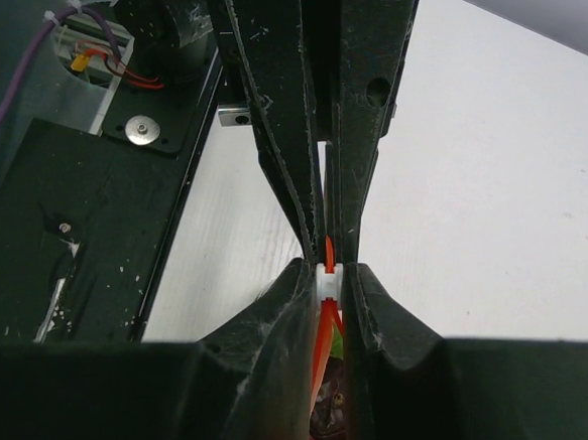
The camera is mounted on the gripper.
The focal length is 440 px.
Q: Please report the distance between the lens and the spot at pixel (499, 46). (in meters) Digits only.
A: 0.555
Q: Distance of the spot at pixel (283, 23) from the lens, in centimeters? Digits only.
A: 12.5
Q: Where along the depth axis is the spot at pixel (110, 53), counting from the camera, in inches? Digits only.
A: 16.8
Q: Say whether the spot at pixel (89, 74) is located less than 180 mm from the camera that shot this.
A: no
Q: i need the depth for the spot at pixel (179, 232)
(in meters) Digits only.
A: 0.402
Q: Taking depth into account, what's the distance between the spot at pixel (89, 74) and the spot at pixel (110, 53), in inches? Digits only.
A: 1.1
